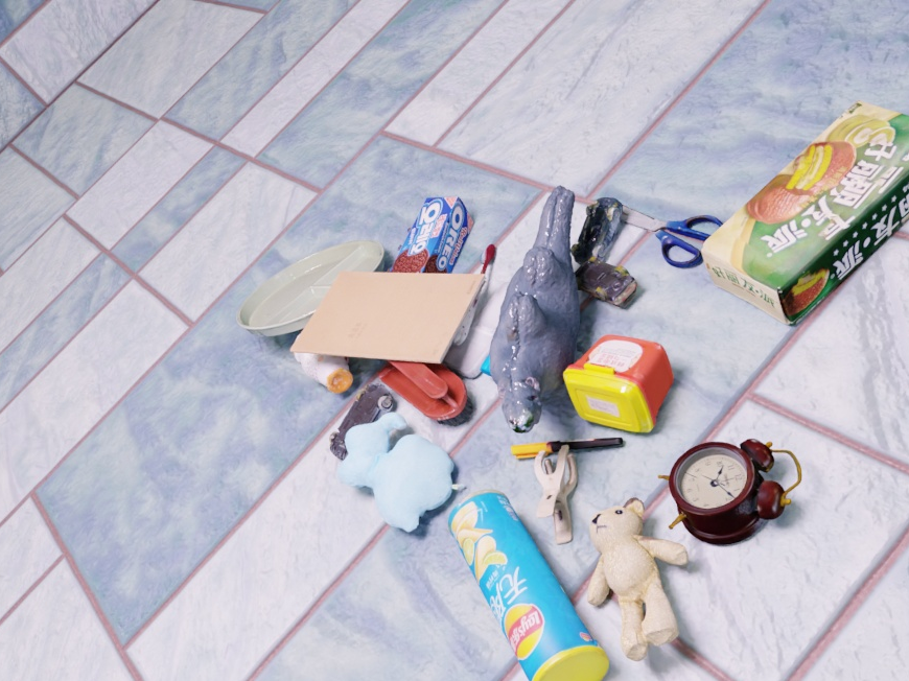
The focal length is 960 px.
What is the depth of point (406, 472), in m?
1.053
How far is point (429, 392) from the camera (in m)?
1.097
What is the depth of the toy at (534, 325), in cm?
103.9
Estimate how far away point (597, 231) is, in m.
1.138
